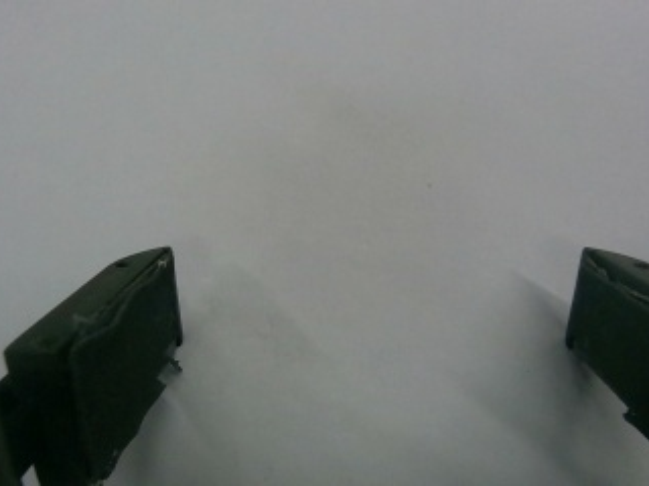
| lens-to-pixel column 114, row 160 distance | 13 centimeters |
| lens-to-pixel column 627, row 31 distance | 15 centimeters |
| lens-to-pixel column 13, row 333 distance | 11 centimeters |
